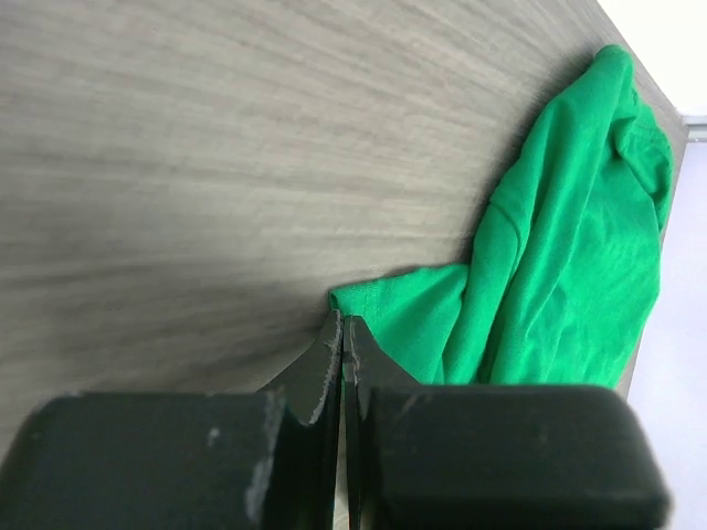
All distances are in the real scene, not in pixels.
pixel (320, 166) / pixel (658, 425) distance	69.8cm
pixel (367, 163) distance from pixel (537, 287)	12.9cm
viewer distance to pixel (537, 287)	22.6cm
farther item, pixel (657, 207) vs pixel (388, 252)	pixel (657, 207)
pixel (367, 163)-pixel (550, 138) closer to camera	pixel (367, 163)
pixel (658, 425) camera depth	60.9cm
pixel (320, 166) range from camera	13.3cm
